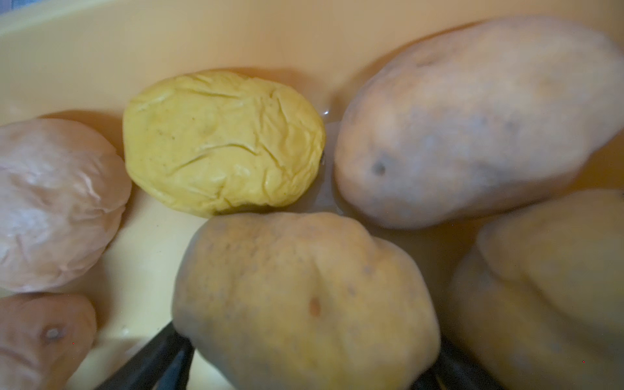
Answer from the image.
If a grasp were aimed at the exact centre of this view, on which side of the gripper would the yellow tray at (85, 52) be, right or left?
Left.
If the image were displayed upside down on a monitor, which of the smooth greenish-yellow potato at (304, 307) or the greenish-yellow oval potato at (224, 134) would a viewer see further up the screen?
The smooth greenish-yellow potato.
